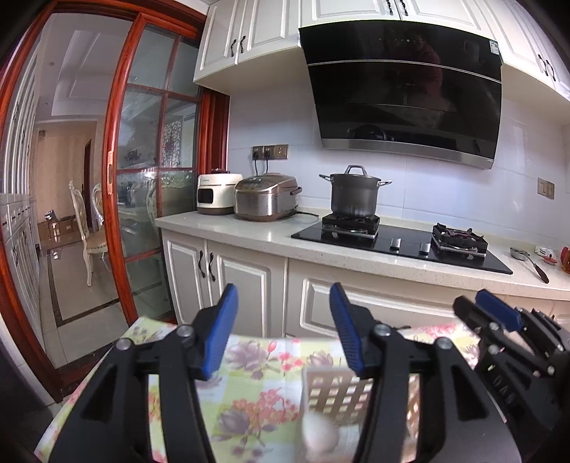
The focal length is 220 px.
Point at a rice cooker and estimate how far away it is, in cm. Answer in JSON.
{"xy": [265, 197], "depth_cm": 96.4}
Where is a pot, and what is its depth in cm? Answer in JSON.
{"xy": [354, 192], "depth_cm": 77.2}
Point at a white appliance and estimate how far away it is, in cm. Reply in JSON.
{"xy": [217, 194], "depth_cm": 109.3}
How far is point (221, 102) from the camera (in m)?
1.341
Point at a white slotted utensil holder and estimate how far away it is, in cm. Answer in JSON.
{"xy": [331, 389], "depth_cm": 15.6}
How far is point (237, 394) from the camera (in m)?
0.254
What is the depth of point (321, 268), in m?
0.660
